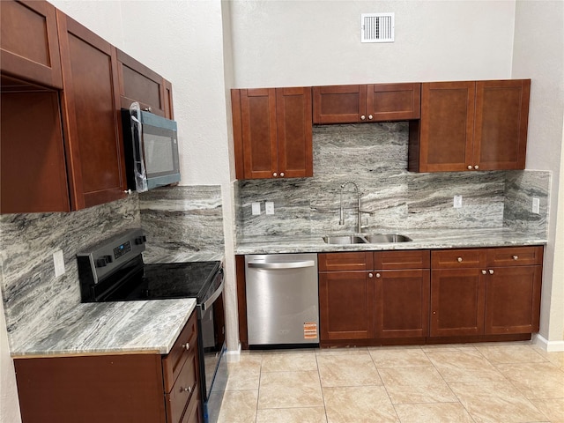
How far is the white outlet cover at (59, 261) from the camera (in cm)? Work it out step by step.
Edges: (57, 250), (60, 276)
Physical size ≈ 12.5 cm
Size in pixels = sqrt((60 - 57)^2 + (276 - 250)^2) = 26 px
Focal length ≈ 390 px
Depth = focal length * physical size / size in pixels = 390 * 12.5 / 26 = 187.5 cm
